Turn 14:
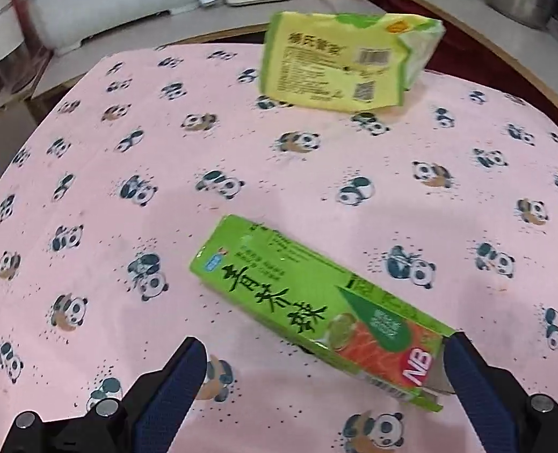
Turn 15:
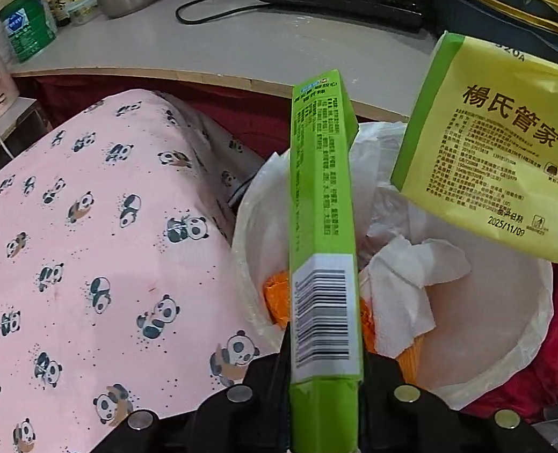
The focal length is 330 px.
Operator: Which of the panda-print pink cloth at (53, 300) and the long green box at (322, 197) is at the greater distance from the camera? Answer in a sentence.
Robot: Looking at the panda-print pink cloth at (53, 300) and the long green box at (322, 197), the one further back is the panda-print pink cloth.
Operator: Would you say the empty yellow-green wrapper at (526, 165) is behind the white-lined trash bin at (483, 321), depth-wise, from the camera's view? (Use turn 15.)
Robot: no
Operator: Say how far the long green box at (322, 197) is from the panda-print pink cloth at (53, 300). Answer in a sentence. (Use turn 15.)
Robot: From the long green box at (322, 197) to the panda-print pink cloth at (53, 300) it is 274 mm.
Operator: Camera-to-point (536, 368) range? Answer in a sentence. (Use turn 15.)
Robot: The depth of point (536, 368) is 489 mm.
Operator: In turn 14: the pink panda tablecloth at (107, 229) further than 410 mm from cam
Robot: no
